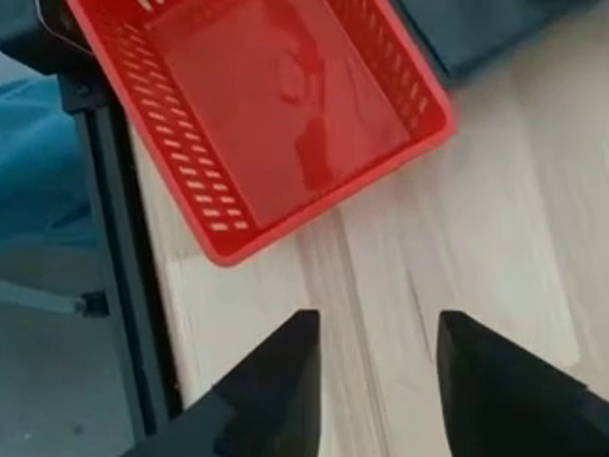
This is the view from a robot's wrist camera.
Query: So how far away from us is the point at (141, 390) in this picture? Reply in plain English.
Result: Relative to the camera, the point at (141, 390) sits at a depth of 0.309 m.
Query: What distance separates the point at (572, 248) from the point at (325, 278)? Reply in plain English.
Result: The point at (325, 278) lies at a distance from the point at (572, 248) of about 0.119 m.
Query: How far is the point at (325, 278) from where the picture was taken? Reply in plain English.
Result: From the viewpoint of this photo, the point at (325, 278) is 0.298 m away.
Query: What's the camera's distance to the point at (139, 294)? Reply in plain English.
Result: The picture puts the point at (139, 294) at a depth of 0.308 m.
